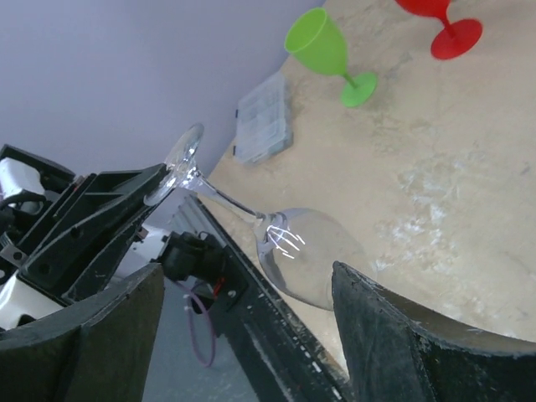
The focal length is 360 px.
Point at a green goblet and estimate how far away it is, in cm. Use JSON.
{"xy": [314, 42], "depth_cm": 55.3}
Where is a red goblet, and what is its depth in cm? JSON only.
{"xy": [457, 38], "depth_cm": 56.0}
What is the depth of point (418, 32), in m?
0.63
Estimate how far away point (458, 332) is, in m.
0.07
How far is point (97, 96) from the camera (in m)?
0.77
